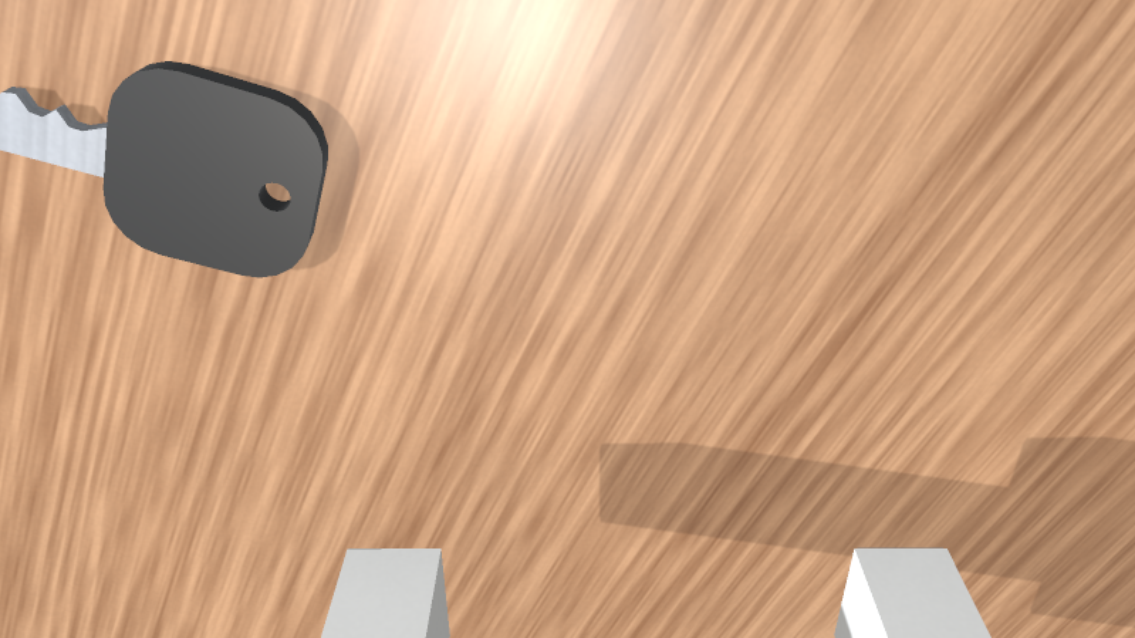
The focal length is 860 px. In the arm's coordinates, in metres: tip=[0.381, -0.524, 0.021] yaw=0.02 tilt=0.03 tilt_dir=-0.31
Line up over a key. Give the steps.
Key: pixel (186, 164)
Where the gripper would land: (627, 449)
Offset right in the image ~ -0.058 m
Offset up in the image ~ 0.050 m
Image right, in the arm's axes = (cos(yaw), sin(yaw)) = (cos(0.02), sin(0.02)) = (1.000, 0.020)
Image up, in the arm's axes = (-sin(yaw), cos(yaw)) = (-0.020, 1.000)
Move = offset right * image right + offset up * image up = -0.058 * (1.000, 0.020) + 0.050 * (-0.020, 1.000) = (-0.059, 0.049) m
Goal = tip + move = (0.381, -0.524) + (-0.059, 0.049) = (0.322, -0.475) m
Distance to move = sqrt((-0.059)**2 + 0.049**2) = 0.077 m
Already lined up (within 0.02 m)? 0.077 >= 0.02, so no
